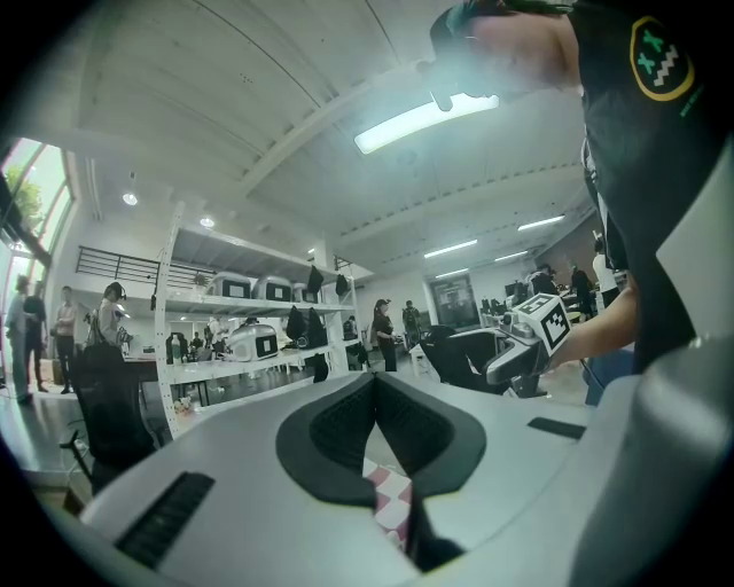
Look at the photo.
proximity winner the point at (467,369) vs the point at (465,142): the point at (467,369)
the point at (482,240) z-depth: 4.03 m
the point at (221,278) depth estimate: 0.99 m
camera depth of the point at (471,263): 5.15 m
farther from lens, the point at (470,386) or the point at (303,319): the point at (303,319)
distance from the point at (465,142) to the point at (303,319): 2.46 m
